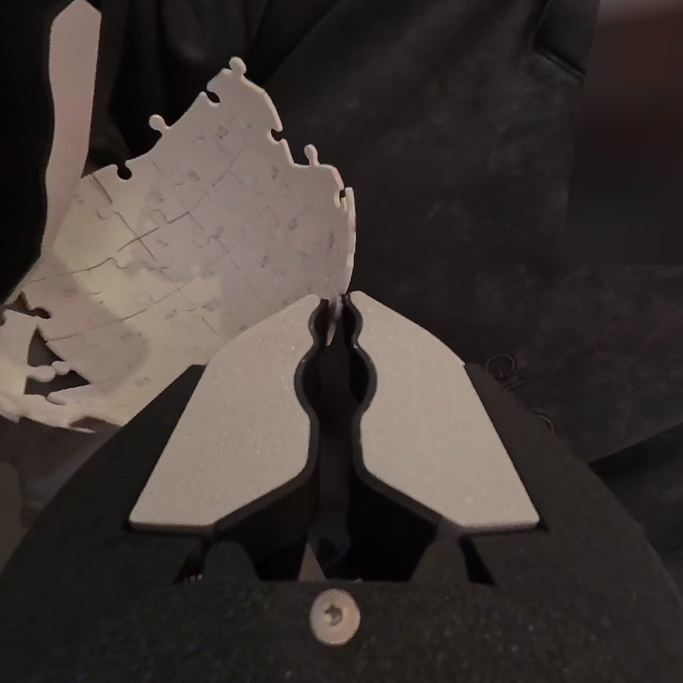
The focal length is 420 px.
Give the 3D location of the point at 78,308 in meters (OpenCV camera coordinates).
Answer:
(-0.100, -0.013, 0.156)

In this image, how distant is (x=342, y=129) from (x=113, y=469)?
0.876 ft

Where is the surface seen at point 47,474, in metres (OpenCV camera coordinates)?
(-0.085, 0.038, 0.121)

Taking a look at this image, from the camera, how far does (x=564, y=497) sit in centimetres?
6.8

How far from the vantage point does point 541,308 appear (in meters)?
0.260

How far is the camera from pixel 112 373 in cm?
15.0

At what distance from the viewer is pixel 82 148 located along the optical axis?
12.9cm

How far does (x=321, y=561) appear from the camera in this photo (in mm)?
258

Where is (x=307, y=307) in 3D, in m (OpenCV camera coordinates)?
(-0.010, -0.010, 0.116)

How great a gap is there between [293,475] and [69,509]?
0.035 metres

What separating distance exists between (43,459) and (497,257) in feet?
0.826

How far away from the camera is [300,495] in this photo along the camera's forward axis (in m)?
0.070

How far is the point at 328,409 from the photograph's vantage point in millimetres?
276

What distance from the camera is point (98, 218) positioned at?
0.554 ft

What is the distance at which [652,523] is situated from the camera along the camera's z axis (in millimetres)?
254
